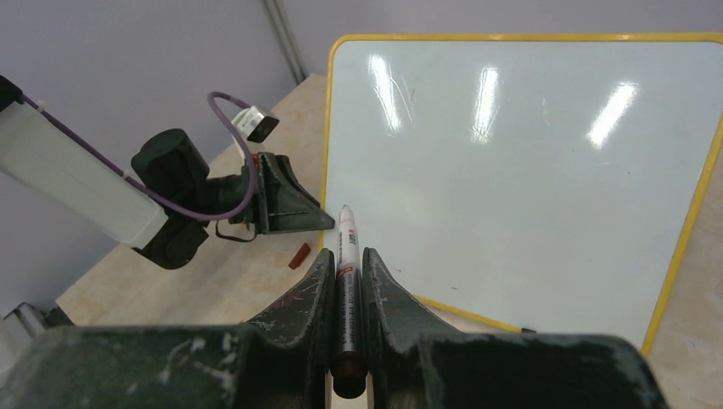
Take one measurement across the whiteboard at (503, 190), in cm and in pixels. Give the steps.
Real span ~ 35.3 cm
Edges: (323, 190), (703, 190)
Apparent span = 703 - 323 = 380 px
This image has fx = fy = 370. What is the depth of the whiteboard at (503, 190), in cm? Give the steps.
Depth = focal length * real span / apparent span = 370 * 35.3 / 380 = 34.4 cm
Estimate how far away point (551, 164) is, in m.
0.326
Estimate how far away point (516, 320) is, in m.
0.370
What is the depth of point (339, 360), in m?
0.093
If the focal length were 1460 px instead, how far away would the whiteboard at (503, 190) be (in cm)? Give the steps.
Depth = focal length * real span / apparent span = 1460 * 35.3 / 380 = 135.6 cm
